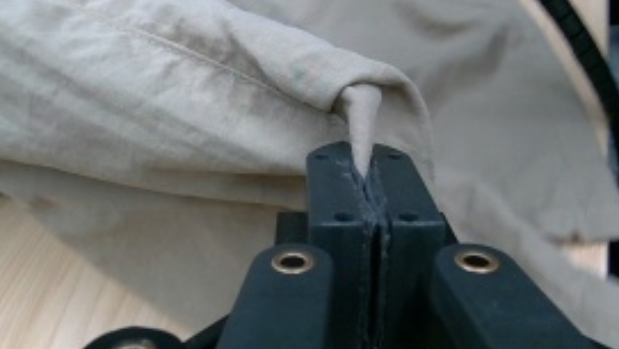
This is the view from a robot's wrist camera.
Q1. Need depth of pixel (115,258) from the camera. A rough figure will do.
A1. Somewhere near 0.26 m.

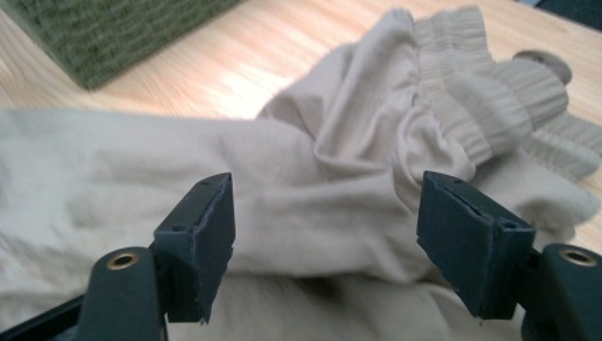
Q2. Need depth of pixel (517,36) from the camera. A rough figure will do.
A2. Somewhere near 0.30 m.

